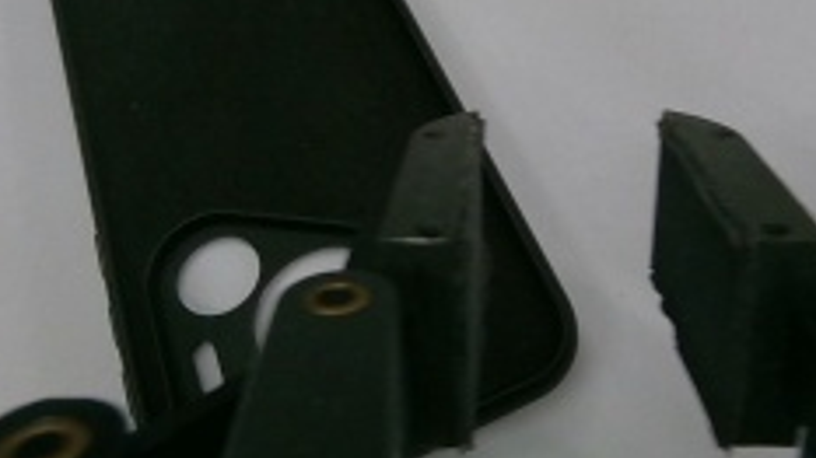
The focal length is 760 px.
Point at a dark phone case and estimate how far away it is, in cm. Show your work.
Location: (257, 82)
Opposite edges: (89, 172), (430, 56)
Apparent size = √((430 - 89)² + (172 - 56)²) = 360 px
True size ≈ 8.1 cm
Depth = focal length × true size / apparent size = 760 × 8.1 / 360 = 17.1 cm
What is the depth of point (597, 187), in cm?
16.3
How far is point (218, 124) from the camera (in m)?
0.175
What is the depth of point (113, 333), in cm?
15.1
